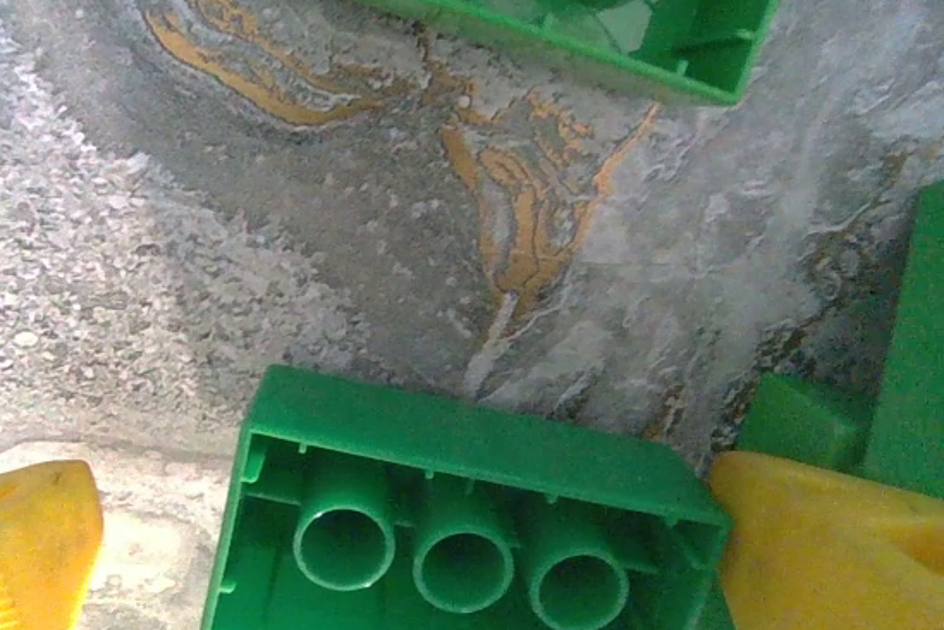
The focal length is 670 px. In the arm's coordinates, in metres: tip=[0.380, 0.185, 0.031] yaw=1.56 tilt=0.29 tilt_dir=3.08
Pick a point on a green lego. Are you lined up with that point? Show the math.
Green lego: at (396, 520)
Spot straight below the gripper: (403, 491)
Gap right in the picture: about -0.001 m
Gap up in the picture: about -0.002 m
Picture right, in the arm's axes = (cos(yaw), sin(yaw)) = (cos(1.56), sin(1.56)) = (0.011, 1.000)
Picture up, in the arm's axes = (-sin(yaw), cos(yaw)) = (-1.000, 0.011)
Move = gap right * picture right + gap up * picture up = -0.001 * (0.011, 1.000) + (-0.002) * (-1.000, 0.011) = (0.002, -0.001) m
New position = tip + move = (0.380, 0.185) + (0.002, -0.001) = (0.382, 0.184) m
Distance to move = sqrt(0.002^2 + (-0.001)^2) = 0.002 m
Lined up (within 0.02 m)? 0.002 < 0.02, so yes
